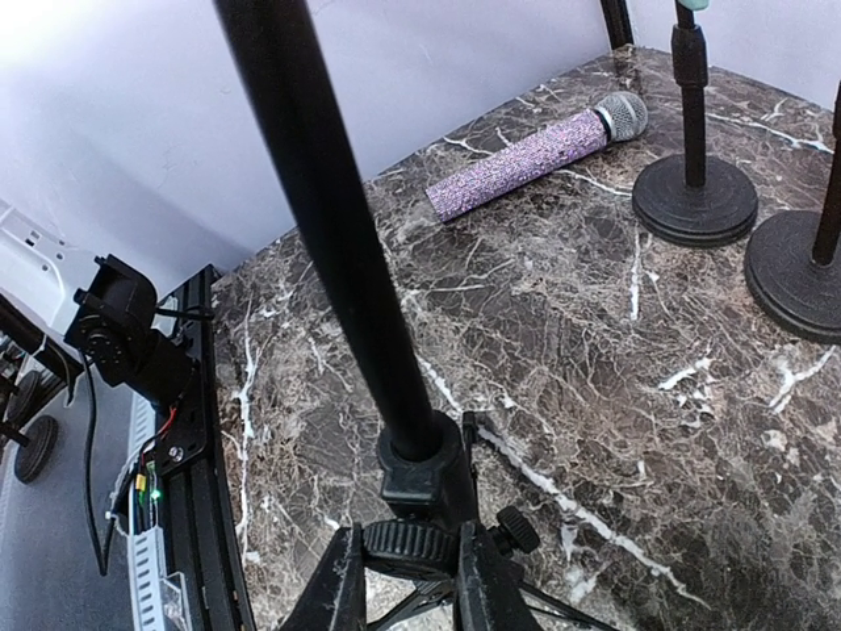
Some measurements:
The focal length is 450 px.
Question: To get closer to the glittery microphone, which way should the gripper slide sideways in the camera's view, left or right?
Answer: Right.

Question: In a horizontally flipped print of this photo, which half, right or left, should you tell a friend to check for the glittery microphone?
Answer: Left.

